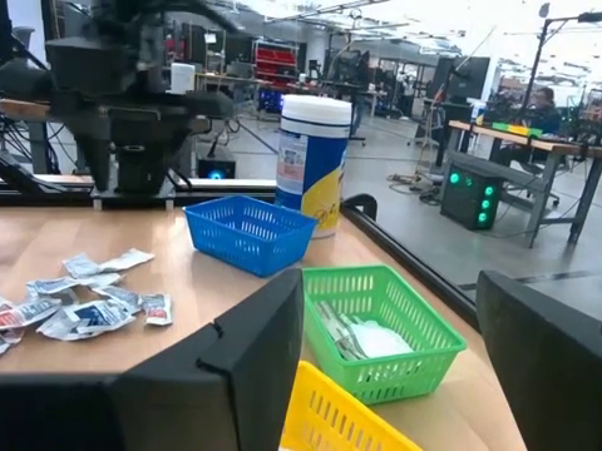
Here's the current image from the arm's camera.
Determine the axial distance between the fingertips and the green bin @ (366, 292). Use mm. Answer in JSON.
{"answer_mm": 303}

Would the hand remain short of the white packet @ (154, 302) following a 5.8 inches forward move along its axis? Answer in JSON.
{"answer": true}

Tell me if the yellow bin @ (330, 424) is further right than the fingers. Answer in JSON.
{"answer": false}

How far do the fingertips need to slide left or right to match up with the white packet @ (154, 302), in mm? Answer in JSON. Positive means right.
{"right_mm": -217}

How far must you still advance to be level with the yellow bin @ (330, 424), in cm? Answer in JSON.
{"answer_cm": 10.9}

